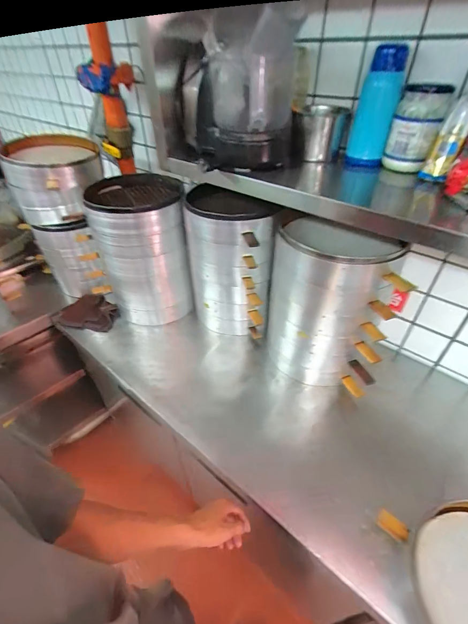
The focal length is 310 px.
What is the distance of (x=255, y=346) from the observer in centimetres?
96.1

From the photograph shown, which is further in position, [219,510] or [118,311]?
[118,311]

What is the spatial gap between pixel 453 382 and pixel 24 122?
220.3 cm

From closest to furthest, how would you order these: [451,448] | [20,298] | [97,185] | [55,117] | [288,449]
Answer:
[288,449], [451,448], [97,185], [20,298], [55,117]

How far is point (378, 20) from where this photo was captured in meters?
0.620

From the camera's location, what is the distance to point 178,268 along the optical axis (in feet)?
2.982

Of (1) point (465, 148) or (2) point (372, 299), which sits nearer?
(1) point (465, 148)

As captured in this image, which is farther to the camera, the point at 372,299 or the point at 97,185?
the point at 97,185

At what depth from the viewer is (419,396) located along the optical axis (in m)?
0.905

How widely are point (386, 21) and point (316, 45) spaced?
148 mm

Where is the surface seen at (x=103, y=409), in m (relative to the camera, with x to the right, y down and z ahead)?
(-0.624, 0.466, 1.461)

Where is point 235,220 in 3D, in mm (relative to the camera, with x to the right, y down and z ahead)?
(3, -223, 743)

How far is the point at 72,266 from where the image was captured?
3.448 feet

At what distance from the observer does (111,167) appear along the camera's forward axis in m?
1.237

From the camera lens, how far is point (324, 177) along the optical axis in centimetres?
71.5

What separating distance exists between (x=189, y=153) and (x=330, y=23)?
0.419 meters

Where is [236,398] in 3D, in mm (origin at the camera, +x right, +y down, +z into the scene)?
(6, 232, 818)

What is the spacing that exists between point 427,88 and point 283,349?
61.7cm

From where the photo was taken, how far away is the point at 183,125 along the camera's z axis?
72.3cm

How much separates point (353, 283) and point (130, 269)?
606 mm

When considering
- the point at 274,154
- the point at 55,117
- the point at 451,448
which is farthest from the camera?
the point at 55,117

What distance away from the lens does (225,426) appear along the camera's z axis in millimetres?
776

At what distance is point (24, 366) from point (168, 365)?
115.2 centimetres
